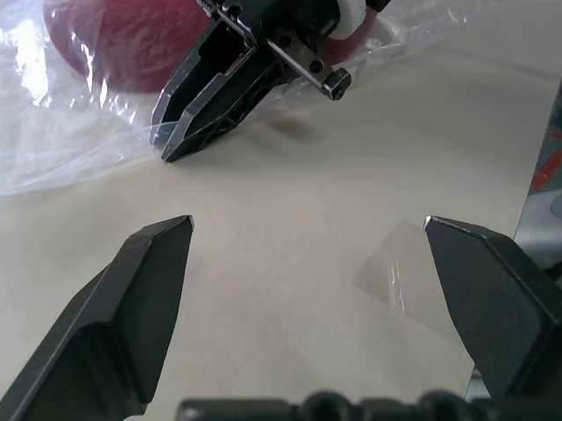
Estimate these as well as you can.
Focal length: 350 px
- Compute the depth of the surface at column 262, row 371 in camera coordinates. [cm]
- 12.2 centimeters
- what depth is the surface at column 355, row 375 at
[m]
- 0.121 meters
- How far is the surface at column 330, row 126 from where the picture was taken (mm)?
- 197 millimeters
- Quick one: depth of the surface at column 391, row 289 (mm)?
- 140 millimeters
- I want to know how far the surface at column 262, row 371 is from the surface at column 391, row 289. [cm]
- 6.0 centimeters
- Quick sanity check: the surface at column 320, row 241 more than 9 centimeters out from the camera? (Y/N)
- Y
